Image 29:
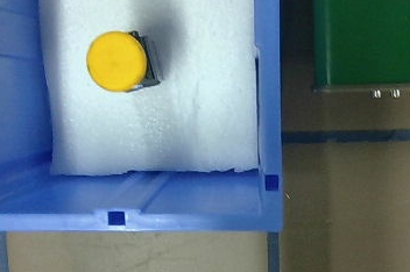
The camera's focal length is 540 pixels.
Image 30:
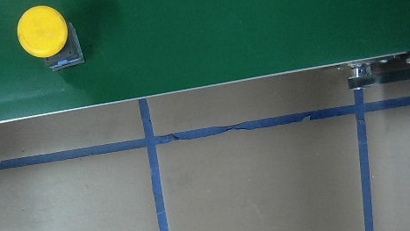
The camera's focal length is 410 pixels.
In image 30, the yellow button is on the left.
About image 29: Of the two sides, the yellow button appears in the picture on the left.
